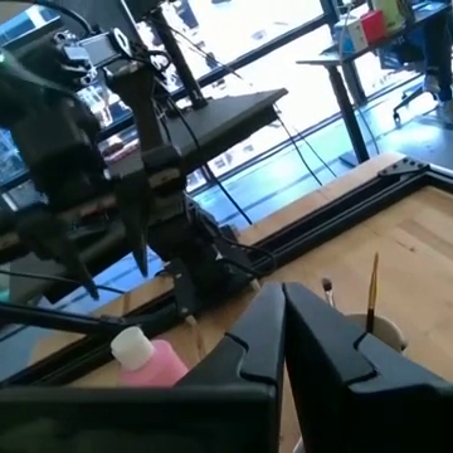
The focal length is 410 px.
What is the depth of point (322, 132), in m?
3.624
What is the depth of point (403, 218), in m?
0.583
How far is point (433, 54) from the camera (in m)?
2.604
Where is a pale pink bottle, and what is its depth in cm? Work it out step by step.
Position in the image: (154, 369)
Opposite edges: (119, 377), (168, 344)
Apparent size = √((168 − 119)² + (377 − 344)²) = 59 px
Actual size ≈ 4.5 cm
Depth = focal length × actual size / apparent size = 410 × 4.5 / 59 = 31.3 cm
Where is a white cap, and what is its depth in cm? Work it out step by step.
Position in the image: (131, 345)
Opposite edges: (119, 333), (144, 363)
Apparent size = √((144 − 119)² + (363 − 333)²) = 39 px
Actual size ≈ 3.1 cm
Depth = focal length × actual size / apparent size = 410 × 3.1 / 39 = 32.6 cm
